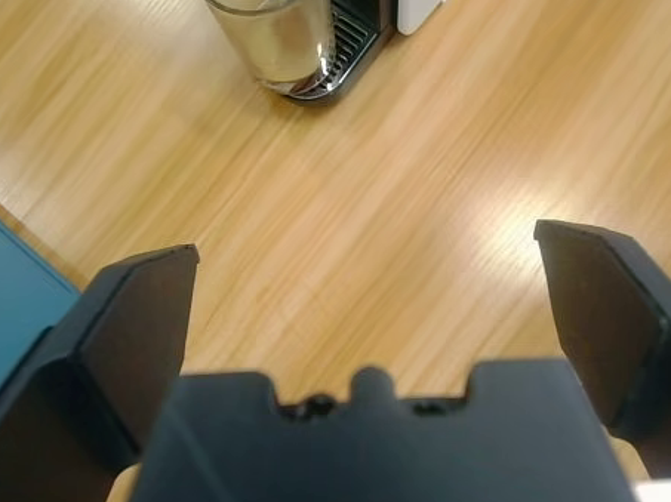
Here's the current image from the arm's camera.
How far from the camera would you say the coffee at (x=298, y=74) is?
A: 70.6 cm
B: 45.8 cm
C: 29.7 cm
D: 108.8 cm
C
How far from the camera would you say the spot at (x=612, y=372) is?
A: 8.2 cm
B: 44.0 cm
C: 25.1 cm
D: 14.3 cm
A
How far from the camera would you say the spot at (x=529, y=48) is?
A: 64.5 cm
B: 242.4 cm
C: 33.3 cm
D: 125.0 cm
C
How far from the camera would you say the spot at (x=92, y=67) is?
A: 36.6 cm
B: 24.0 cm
A
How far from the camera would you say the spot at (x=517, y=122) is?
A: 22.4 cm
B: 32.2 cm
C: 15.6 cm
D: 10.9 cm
B
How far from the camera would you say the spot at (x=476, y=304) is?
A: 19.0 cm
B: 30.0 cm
B
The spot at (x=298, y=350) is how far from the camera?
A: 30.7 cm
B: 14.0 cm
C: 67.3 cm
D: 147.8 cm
A
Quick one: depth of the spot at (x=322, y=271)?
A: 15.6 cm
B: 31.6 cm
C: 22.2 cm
B
